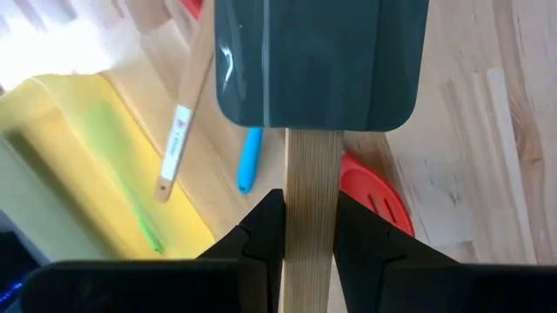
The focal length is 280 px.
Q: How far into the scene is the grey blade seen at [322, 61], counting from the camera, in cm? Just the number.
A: 7.7
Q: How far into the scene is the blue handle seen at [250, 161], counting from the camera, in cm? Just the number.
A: 27.0
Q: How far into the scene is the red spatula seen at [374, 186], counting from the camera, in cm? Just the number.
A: 23.6
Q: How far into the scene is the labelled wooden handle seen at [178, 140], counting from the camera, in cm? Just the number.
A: 24.3
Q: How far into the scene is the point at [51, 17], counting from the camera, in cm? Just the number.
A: 26.9
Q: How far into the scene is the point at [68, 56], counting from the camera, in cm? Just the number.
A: 28.4
